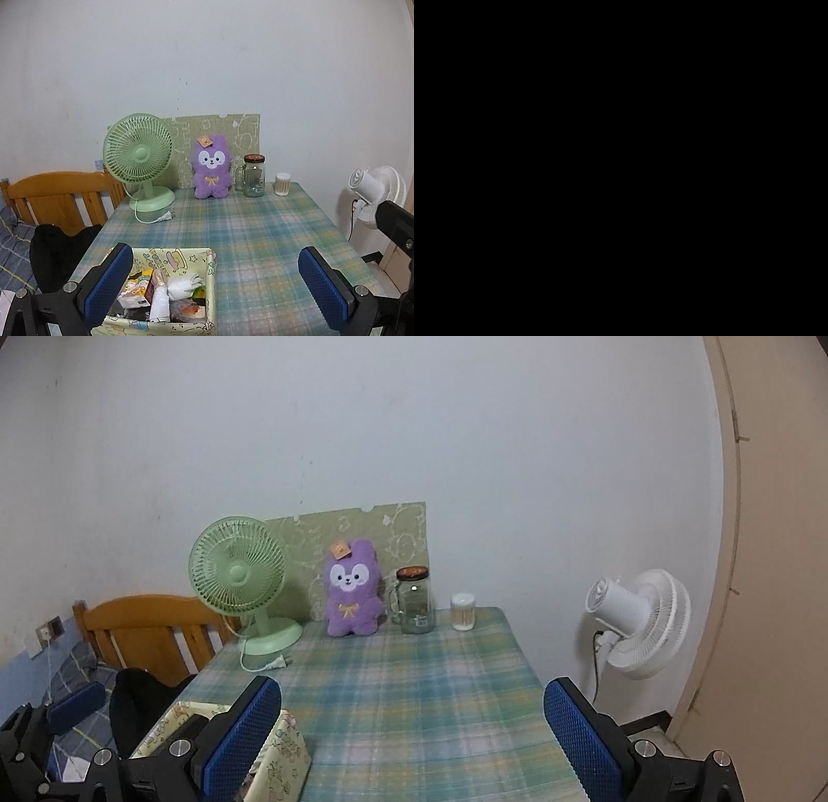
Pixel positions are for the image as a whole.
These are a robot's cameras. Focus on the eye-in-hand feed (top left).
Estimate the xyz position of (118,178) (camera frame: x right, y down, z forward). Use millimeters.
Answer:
(-269, 29, 570)

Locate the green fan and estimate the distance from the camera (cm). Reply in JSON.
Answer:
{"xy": [138, 155], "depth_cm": 54.5}

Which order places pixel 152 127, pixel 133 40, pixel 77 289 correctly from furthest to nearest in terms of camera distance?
1. pixel 133 40
2. pixel 152 127
3. pixel 77 289

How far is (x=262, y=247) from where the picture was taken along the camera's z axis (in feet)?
1.48

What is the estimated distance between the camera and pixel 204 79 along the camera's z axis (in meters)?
0.69

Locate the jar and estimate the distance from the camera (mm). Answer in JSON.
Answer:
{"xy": [254, 175], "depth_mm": 680}

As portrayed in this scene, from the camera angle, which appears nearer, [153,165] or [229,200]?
[153,165]

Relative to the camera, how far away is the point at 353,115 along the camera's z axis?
0.71m

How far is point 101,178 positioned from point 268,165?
0.70 meters

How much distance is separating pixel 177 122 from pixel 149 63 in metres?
0.26

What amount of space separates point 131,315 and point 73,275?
240mm

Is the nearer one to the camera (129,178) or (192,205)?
(129,178)

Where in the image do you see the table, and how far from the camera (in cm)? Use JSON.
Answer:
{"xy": [261, 237], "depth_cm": 48.8}

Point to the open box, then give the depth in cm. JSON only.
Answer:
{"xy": [179, 335], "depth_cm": 19.0}

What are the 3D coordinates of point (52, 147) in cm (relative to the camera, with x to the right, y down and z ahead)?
(-73.5, -12.1, 74.4)

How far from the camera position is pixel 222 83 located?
2.268ft

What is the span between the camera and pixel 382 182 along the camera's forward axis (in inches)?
24.26

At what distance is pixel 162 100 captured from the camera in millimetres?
709

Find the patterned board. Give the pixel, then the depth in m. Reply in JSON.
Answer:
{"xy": [245, 135], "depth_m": 0.755}

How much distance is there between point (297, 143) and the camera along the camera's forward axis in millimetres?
759

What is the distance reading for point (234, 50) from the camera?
2.127ft

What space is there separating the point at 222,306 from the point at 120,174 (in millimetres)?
453
